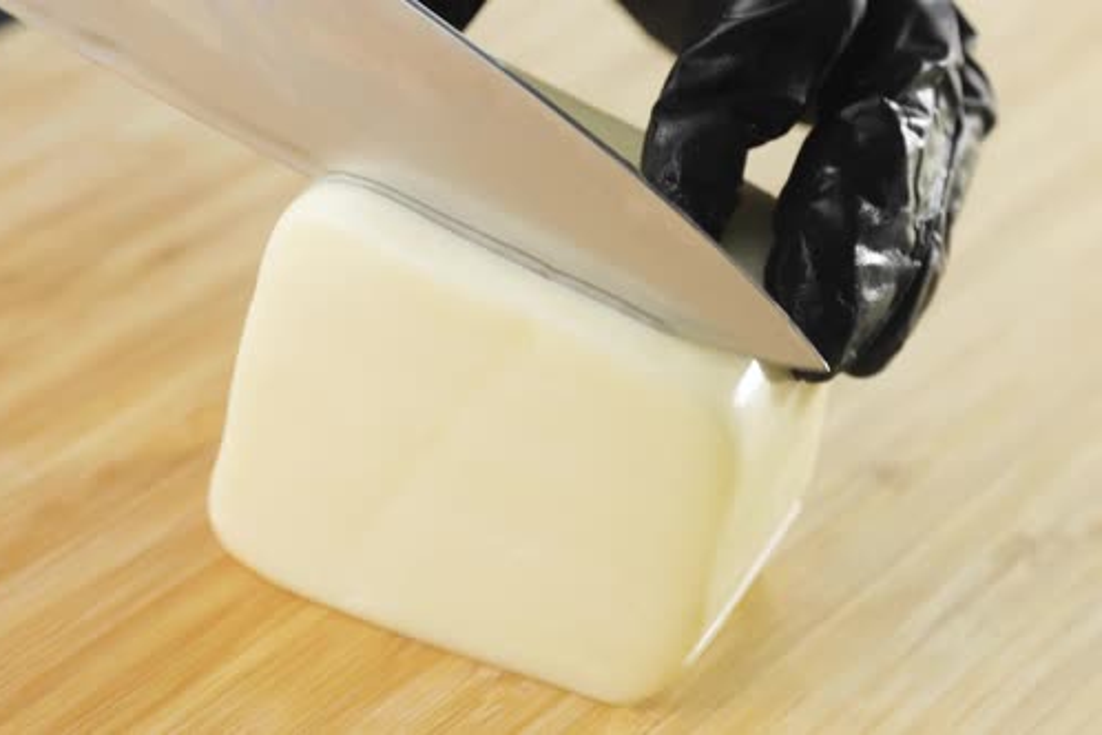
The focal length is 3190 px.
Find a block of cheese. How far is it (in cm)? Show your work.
Location: (494, 454)
Endpoints: (242, 348), (760, 561)
Span in pixels = √((760 - 242)² + (561 - 348)²) = 560 px
Real span ≈ 9.5 cm
Distance from the camera = focal length × real span / span in pixels = 3190 × 9.5 / 560 = 54.1 cm
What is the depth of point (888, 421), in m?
0.62
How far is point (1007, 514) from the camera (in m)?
0.60
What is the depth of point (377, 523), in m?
0.56
